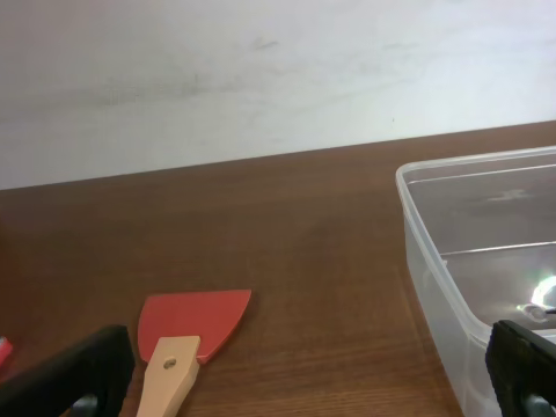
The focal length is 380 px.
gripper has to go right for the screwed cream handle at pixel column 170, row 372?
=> No
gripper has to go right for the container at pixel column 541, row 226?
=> Yes
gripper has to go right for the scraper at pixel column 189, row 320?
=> No
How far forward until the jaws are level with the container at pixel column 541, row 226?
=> 239mm
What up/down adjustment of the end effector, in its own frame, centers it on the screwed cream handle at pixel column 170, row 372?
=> 152mm down
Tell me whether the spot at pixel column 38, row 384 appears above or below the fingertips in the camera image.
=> Below
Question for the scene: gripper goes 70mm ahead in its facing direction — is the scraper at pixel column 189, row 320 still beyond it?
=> Yes
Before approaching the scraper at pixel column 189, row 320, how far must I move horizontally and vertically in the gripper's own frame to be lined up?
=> 103mm left; 148mm down
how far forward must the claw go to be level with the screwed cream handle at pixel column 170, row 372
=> 119mm
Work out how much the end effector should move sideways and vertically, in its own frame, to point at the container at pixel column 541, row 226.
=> 215mm right; 97mm down
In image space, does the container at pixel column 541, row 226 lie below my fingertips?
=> No
